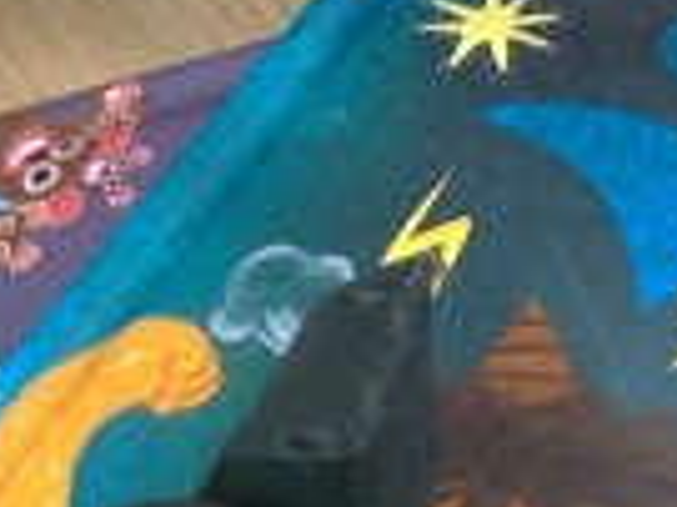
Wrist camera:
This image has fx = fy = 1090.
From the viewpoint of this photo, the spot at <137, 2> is 21 centimetres away.
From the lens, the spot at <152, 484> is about 12 centimetres away.
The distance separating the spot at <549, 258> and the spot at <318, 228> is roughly 3 centimetres.
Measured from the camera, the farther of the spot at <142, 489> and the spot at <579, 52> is the spot at <579, 52>.
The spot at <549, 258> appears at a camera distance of 12 centimetres.
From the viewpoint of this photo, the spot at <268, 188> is 14 centimetres away.
